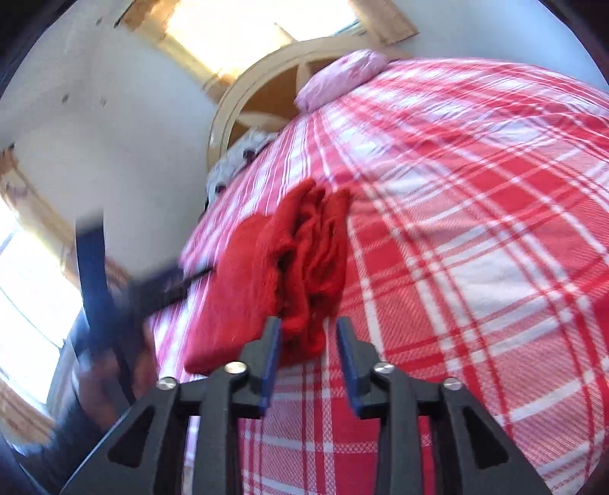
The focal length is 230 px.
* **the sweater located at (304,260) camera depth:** 181 mm
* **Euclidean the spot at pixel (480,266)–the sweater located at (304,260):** 127 mm
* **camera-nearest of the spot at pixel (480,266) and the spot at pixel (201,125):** the spot at pixel (480,266)
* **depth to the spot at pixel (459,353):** 99 mm
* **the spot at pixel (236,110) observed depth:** 1427 mm
